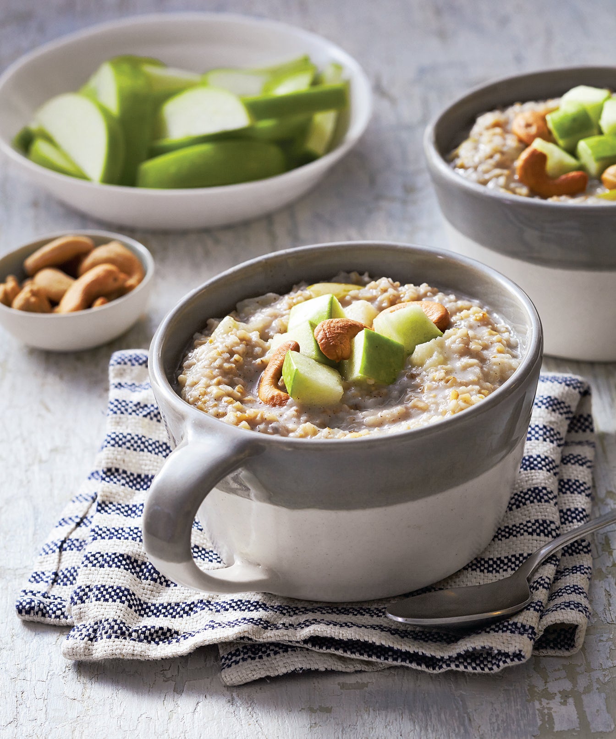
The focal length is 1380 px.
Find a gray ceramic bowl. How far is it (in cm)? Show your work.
Position in the image: (336, 481)
Edges: (143, 534), (537, 374)
Size in pixels = √((537 - 143)² + (534 - 374)²) = 425 px
Real size ≈ 12.0 cm
Depth = focal length × real size / size in pixels = 1380 × 12.0 / 425 = 39.0 cm
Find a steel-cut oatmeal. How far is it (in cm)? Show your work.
Position in the image: (361, 402)
Edges: (180, 376), (518, 358)
Size in pixels = √((518 - 180)² + (376 - 358)²) = 338 px
Real size ≈ 10.1 cm
Depth = focal length × real size / size in pixels = 1380 × 10.1 / 338 = 41.2 cm
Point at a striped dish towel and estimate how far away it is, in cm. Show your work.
Position in the image: (305, 630)
Edges: (34, 572), (589, 555)
Size in pixels = √((589 - 34)² + (572 - 555)²) = 555 px
Real size ≈ 16.7 cm
Depth = focal length × real size / size in pixels = 1380 × 16.7 / 555 = 41.5 cm
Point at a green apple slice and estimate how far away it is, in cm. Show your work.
Position in the image: (212, 165)
Edges: (137, 175), (283, 156)
Size in pixels = √((283 - 137)² + (175 - 156)²) = 147 px
Real size ≈ 6.8 cm
Depth = focal length × real size / size in pixels = 1380 × 6.8 / 147 = 63.8 cm
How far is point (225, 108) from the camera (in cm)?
64.8
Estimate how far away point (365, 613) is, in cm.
40.1
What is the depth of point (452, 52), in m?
0.82
